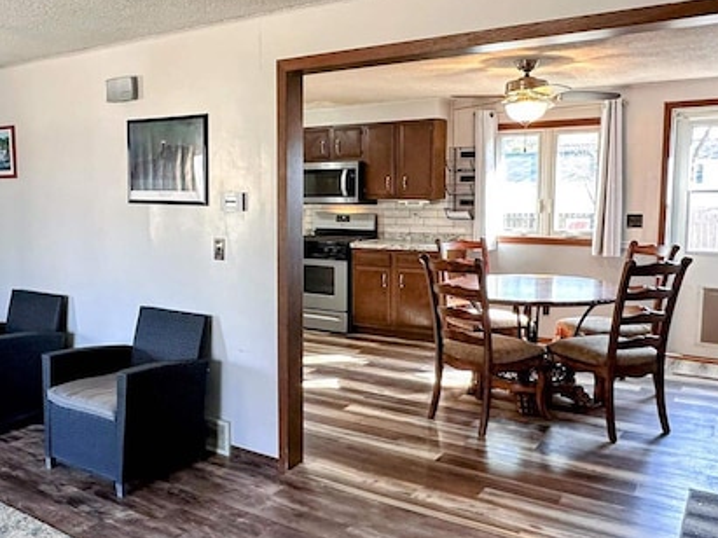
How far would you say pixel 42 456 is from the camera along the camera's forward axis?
11.7 ft

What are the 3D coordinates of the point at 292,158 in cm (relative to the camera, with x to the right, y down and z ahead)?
(-34, -55, 333)

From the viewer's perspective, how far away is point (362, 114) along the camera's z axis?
6.85m

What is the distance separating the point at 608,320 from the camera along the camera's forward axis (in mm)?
5146

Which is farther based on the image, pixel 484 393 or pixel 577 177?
pixel 577 177

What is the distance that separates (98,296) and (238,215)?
4.12ft

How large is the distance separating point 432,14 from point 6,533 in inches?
113

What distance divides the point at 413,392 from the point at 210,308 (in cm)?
183

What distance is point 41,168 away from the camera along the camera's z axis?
4277 millimetres

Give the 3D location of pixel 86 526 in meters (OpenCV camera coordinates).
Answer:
(-1.19, 1.12, 2.86)

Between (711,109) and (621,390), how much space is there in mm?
2445

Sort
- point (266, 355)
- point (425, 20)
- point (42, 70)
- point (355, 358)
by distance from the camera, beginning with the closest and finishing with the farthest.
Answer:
point (425, 20), point (266, 355), point (42, 70), point (355, 358)

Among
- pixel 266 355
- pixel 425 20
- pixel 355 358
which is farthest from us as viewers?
pixel 355 358

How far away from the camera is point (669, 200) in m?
5.88

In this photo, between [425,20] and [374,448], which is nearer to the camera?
[425,20]

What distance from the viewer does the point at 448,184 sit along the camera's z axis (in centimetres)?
663

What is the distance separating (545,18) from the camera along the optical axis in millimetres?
2635

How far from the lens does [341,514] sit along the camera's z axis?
9.98ft

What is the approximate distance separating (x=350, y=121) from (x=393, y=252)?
1487mm

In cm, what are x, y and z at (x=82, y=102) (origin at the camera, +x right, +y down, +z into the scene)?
(-171, -104, 402)

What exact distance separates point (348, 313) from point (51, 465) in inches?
143

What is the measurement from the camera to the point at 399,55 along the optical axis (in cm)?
297

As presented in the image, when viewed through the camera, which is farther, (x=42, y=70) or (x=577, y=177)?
(x=577, y=177)
